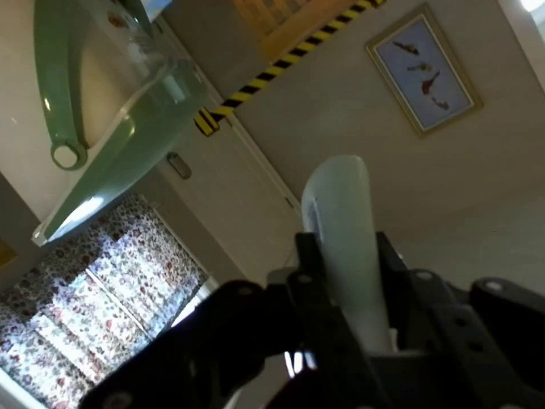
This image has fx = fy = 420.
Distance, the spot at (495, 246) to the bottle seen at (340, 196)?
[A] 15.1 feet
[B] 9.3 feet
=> B
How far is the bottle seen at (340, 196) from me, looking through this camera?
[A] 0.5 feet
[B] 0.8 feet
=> A
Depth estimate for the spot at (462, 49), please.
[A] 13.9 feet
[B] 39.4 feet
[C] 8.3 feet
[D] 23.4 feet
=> C
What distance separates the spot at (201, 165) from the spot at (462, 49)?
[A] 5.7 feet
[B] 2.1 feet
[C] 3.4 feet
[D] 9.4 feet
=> A
